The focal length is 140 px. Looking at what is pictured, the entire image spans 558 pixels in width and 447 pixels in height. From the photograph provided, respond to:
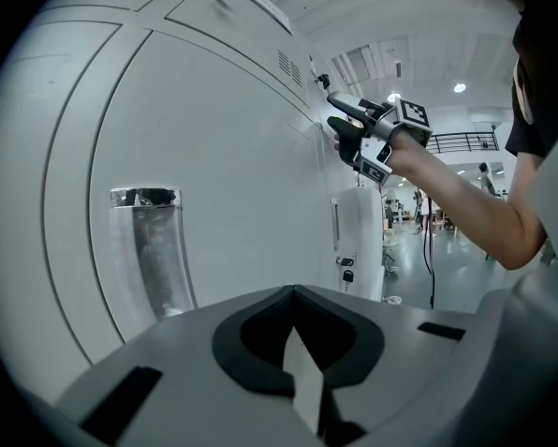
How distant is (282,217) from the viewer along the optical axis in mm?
167

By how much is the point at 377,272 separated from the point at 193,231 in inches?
40.14

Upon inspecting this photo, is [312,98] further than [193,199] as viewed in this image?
Yes

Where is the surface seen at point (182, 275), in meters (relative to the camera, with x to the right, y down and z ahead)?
(-0.067, 0.036, 0.086)

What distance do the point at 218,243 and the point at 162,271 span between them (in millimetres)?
46

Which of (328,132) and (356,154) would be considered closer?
(356,154)

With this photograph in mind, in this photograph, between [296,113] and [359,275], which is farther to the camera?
[359,275]

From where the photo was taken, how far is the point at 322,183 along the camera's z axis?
249 millimetres

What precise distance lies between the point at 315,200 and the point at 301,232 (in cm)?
6.6

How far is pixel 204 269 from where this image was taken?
0.326 feet

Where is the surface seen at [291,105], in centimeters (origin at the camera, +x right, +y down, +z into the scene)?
(1.8, -18.5, 18.3)

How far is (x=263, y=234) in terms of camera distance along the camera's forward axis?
145mm

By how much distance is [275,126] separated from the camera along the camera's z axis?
0.515ft

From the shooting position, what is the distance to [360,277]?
501 millimetres

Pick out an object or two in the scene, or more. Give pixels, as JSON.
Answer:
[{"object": "forearm", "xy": [455, 198]}]

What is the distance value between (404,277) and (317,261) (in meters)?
1.94

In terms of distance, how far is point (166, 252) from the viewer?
79mm

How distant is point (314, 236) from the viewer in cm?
22.3
